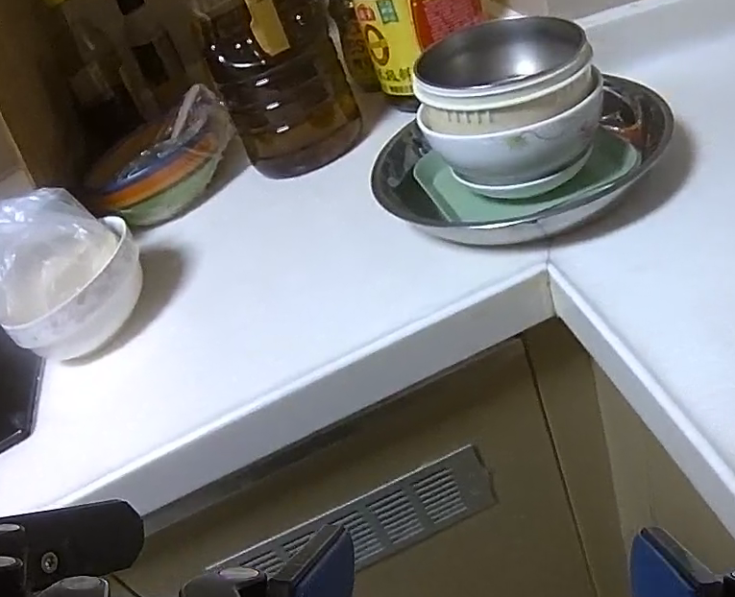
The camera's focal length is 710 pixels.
how far away is the spot at (x=276, y=537) from the camera in this shot
0.503 meters
Along the viewing direction, how far away is the spot at (x=33, y=506)?
0.428 meters
distance the spot at (x=276, y=537) and the spot at (x=665, y=53)
0.518 meters
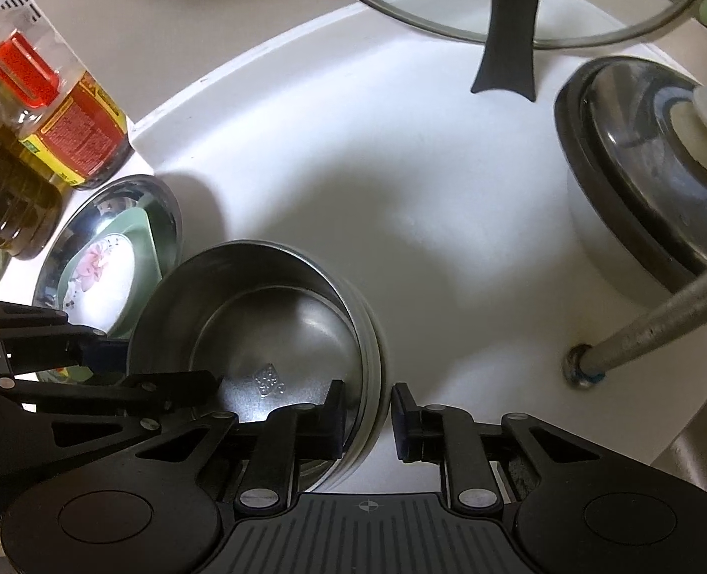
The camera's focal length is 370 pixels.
how far away is the spot at (x=111, y=81) from the camera in this shot
0.240 meters
Along the viewing direction, how far away is the spot at (x=582, y=527)?
0.042 meters
distance the spot at (x=133, y=229) and the spot at (x=620, y=426)
0.397 meters
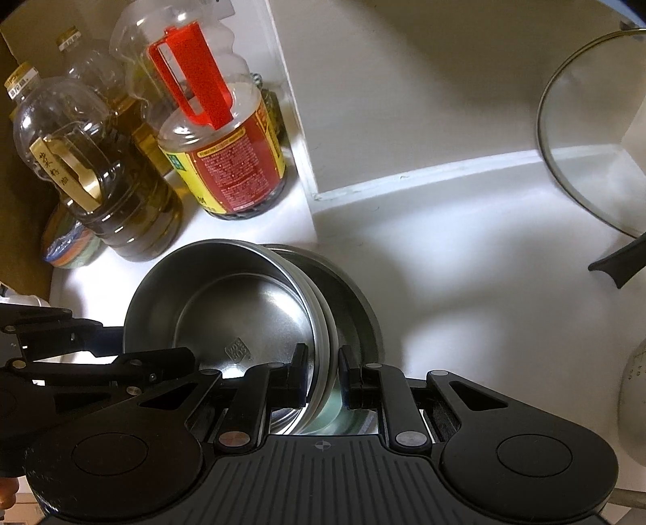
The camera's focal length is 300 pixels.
how far away is the spot at (x=160, y=153) from the camera in this shot
0.357 meters
Along the viewing direction, how far away is the spot at (x=556, y=308)?
0.235 meters
distance the spot at (x=463, y=56) and the spot at (x=556, y=308)
0.242 meters
